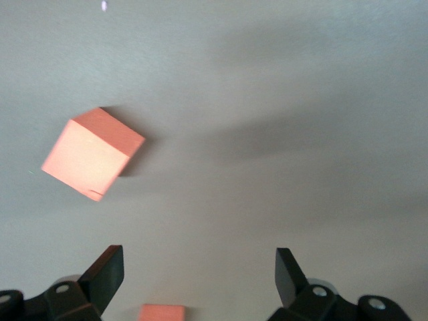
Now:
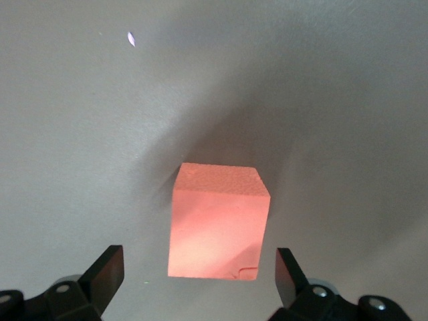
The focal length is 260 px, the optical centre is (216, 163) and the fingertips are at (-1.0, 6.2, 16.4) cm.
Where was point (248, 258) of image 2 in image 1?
[97, 185]
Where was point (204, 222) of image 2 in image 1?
[80, 149]
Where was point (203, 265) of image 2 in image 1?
[67, 175]
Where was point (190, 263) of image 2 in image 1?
[59, 169]
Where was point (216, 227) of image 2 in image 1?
[86, 156]
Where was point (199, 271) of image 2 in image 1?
[63, 177]
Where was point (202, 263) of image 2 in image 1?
[67, 173]
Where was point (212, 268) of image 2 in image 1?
[71, 179]
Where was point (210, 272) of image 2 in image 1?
[69, 181]
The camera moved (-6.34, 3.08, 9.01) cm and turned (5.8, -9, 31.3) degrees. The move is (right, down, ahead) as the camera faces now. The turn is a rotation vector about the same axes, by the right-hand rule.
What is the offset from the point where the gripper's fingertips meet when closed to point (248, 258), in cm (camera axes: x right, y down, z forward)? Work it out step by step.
Match in image 1: (97, 185)
Lens distortion: small
Corrected for the turn = (97, 185) rotated by (-5.8, 9, -31.3) degrees = (174, 256)
Shift in x = 174 - 248 = -74 px
Pixels from centre = 174 - 216 = -42 px
Depth = (focal length * move right - pixels from centre * move ahead) / shift = (260 * (-6.34) - (-42) * 9.01) / (-74) = (-1648.4 - (-378.42)) / (-74) = -1269.98 / (-74) = 17.2 cm
Right of the camera = (x - centre x) * depth / focal length = (248 - 216) * 17.2 / 260 = 2.1 cm
Down from the camera = (y - centre y) * depth / focal length = (258 - 163) * 17.2 / 260 = 6.3 cm
From the fingertips = (right, down, depth) - fingertips = (2.1, 6.3, 17.2) - (-1.0, 6.2, 16.4) = (3.1, 0.1, 0.8) cm
Would closing now pinch that exact spot? maybe
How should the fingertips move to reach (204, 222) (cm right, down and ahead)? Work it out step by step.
Match in image 1: (80, 149)
Lens distortion: small
Corrected for the turn = (80, 149) rotated by (-5.8, 9, -31.3) degrees = (144, 233)
Shift in x = 144 - 204 = -60 px
Pixels from centre = 144 - 216 = -72 px
Depth = (focal length * move right - pixels from centre * move ahead) / shift = (260 * (-6.34) - (-72) * 9.01) / (-60) = (-1648.4 - (-648.72)) / (-60) = -999.68 / (-60) = 16.7 cm
Right of the camera = (x - centre x) * depth / focal length = (204 - 216) * 16.7 / 260 = -0.8 cm
Down from the camera = (y - centre y) * depth / focal length = (222 - 163) * 16.7 / 260 = 3.8 cm
From the fingertips = (right, down, depth) - fingertips = (-0.8, 3.8, 16.7) - (-1.0, 6.2, 16.4) = (0.2, -2.4, 0.3) cm
Would closing now pinch that exact spot? no
